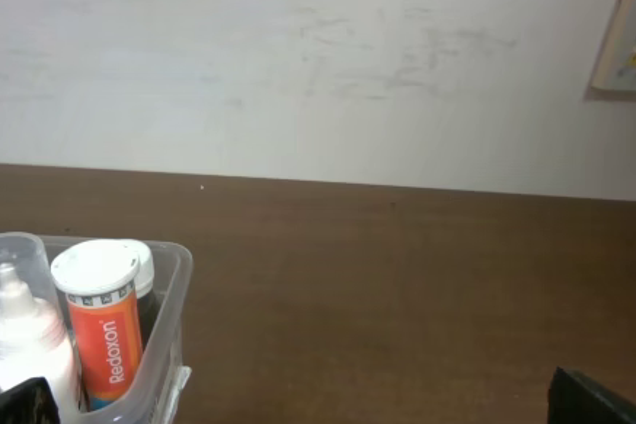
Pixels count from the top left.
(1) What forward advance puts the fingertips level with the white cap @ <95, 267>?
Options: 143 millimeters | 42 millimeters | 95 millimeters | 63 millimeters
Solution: 95 millimeters
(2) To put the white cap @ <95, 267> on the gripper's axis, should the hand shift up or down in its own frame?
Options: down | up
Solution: down
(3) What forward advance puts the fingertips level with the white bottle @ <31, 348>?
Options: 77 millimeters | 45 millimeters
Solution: 77 millimeters
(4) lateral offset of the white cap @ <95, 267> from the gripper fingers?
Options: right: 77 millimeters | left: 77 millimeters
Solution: left: 77 millimeters
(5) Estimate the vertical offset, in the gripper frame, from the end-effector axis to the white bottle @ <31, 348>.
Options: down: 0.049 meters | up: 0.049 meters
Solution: down: 0.049 meters
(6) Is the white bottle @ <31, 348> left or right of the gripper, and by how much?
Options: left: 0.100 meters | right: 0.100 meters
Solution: left: 0.100 meters
